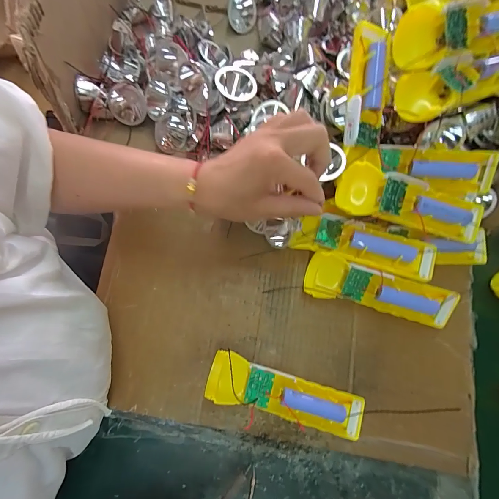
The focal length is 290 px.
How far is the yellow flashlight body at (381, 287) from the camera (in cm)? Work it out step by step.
Edge pixels: (306, 269), (455, 307)
True span ≈ 17.2 cm
Span in pixels = √((455 - 306)² + (307 - 269)²) = 154 px
Distance from the camera = focal length · true span / span in pixels = 290 · 17.2 / 154 = 32.4 cm
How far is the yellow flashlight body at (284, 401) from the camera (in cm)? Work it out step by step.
Edge pixels: (208, 374), (363, 415)
True span ≈ 16.6 cm
Span in pixels = √((363 - 208)² + (415 - 374)²) = 160 px
Distance from the camera = focal length · true span / span in pixels = 290 · 16.6 / 160 = 30.1 cm
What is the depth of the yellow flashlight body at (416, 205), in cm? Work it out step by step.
Edge pixels: (338, 179), (477, 236)
True span ≈ 15.6 cm
Span in pixels = √((477 - 338)² + (236 - 179)²) = 150 px
Distance from the camera = focal length · true span / span in pixels = 290 · 15.6 / 150 = 30.2 cm
